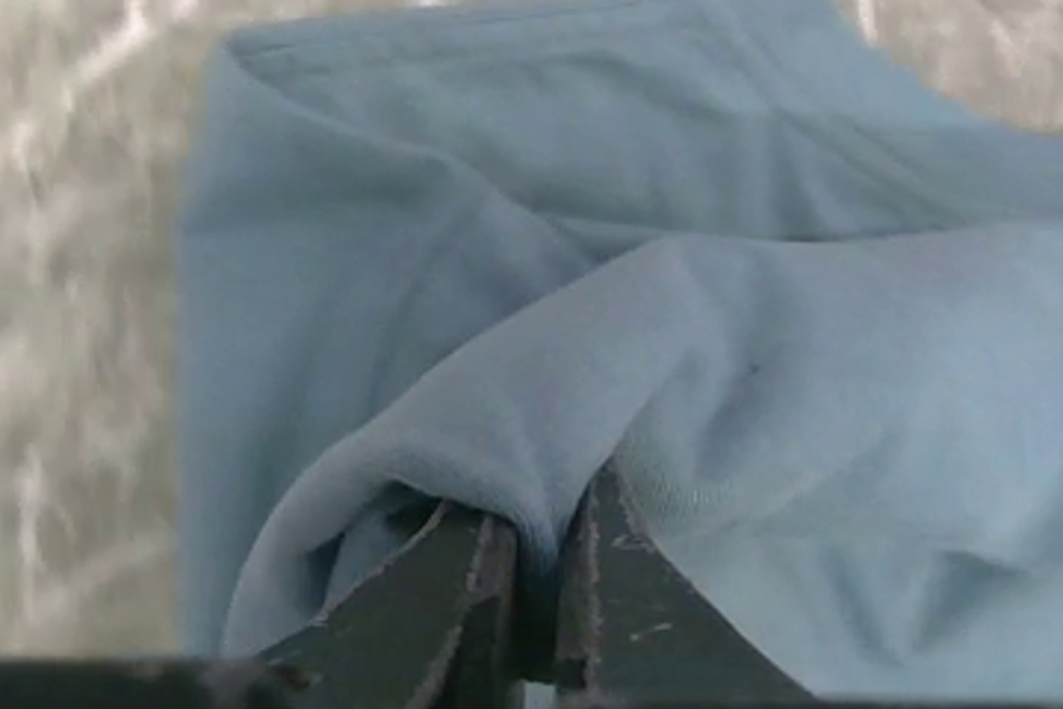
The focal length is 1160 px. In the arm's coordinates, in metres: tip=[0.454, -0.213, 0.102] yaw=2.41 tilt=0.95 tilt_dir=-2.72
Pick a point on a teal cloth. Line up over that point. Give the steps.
Teal cloth: at (993, 412)
Spot straight below the gripper: (377, 410)
Error right in the image ≈ 0.097 m
Error up in the image ≈ 0.001 m
Image right, in the arm's axes = (cos(yaw), sin(yaw)) = (cos(2.41), sin(2.41)) = (-0.744, 0.668)
Image up, in the arm's axes = (-sin(yaw), cos(yaw)) = (-0.668, -0.744)
Move = error right · image right + error up · image up = 0.097 · (-0.744, 0.668) + 0.001 · (-0.668, -0.744) = (-0.073, 0.064) m
Target = tip + move = (0.454, -0.213) + (-0.073, 0.064) = (0.381, -0.149) m
Distance to move = √((-0.073)² + 0.064²) = 0.097 m
Lined up already (within 0.02 m)? 0.097 ≥ 0.02, so no
